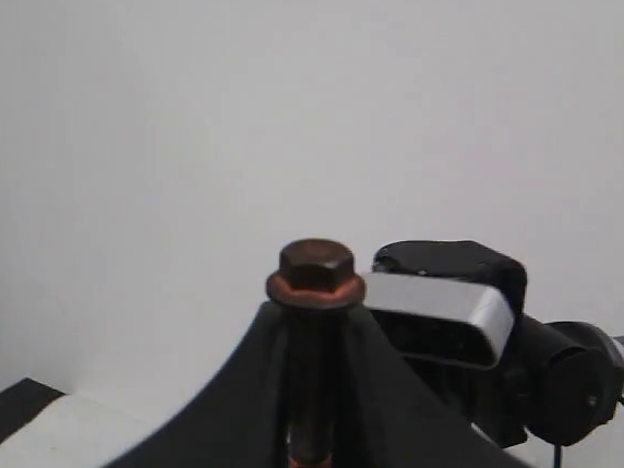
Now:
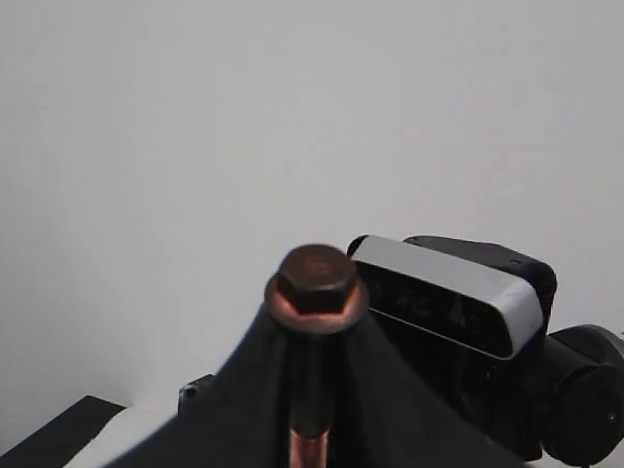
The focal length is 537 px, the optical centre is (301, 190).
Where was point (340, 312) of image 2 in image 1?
moved
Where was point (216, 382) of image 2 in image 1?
on the gripper
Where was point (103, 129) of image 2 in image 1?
[75, 101]
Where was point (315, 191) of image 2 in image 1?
[290, 189]
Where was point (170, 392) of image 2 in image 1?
[115, 382]
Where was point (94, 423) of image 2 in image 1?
[29, 407]
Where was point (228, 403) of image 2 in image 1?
on the gripper
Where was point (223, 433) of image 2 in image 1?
on the gripper
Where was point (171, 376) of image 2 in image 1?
[118, 366]
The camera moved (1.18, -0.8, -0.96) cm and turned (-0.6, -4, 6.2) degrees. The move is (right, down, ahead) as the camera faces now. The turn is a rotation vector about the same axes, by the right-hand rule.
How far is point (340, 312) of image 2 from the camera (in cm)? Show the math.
Match in image 1: it moved, so can't triangulate
Depth ≈ 9.9 cm
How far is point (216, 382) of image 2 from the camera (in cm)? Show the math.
Match in image 1: it moves with the camera, so can't triangulate
Depth ≈ 8.3 cm
